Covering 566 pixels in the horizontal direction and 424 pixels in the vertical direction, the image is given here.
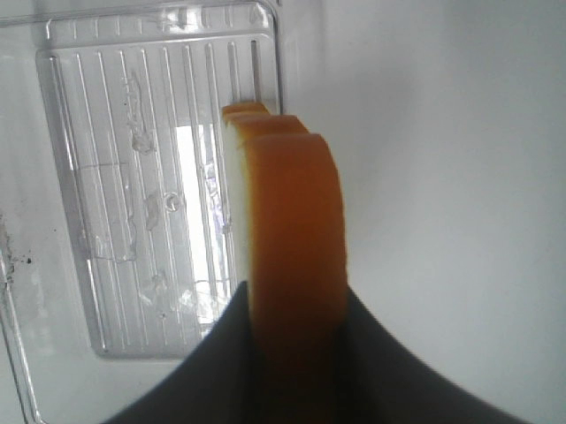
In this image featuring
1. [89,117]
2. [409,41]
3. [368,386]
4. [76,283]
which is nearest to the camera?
[368,386]

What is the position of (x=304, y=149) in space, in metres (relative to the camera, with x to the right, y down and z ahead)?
(0.004, -0.009, 0.088)

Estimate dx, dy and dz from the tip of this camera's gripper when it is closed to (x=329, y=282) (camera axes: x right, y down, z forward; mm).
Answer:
(9, -15, -36)

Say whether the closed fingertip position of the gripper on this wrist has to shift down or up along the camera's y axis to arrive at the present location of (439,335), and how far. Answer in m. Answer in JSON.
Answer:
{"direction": "down", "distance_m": 0.043}

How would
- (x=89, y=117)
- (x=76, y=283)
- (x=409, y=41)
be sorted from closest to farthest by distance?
(x=409, y=41) → (x=89, y=117) → (x=76, y=283)

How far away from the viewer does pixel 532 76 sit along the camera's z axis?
20.3cm

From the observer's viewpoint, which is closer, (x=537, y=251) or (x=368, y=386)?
(x=368, y=386)

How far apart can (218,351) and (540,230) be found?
0.195 meters

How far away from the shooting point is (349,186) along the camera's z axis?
22.3cm

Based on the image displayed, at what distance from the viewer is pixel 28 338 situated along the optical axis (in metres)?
0.262

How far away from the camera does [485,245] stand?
0.734 ft

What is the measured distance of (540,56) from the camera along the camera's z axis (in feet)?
0.657

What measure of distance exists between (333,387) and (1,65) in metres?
0.227

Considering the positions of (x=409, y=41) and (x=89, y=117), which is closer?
(x=409, y=41)

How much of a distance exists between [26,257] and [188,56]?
145mm

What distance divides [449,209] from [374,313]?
0.068 metres

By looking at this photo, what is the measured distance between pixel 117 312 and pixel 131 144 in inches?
3.82

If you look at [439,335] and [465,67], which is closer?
[465,67]

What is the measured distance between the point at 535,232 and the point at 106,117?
22.1 cm

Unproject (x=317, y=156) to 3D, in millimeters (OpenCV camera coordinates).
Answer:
(7, -8, 87)

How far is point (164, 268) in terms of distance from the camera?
243 mm

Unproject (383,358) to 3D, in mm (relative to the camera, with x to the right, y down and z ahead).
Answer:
(18, 29, 79)

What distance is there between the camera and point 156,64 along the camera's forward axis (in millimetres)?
216

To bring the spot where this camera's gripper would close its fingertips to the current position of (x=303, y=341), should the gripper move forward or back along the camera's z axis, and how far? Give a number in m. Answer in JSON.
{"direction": "back", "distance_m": 0.035}

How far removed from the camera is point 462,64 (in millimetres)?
204

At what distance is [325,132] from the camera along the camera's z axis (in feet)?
0.713

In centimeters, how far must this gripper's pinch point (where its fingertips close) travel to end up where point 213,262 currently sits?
12.5
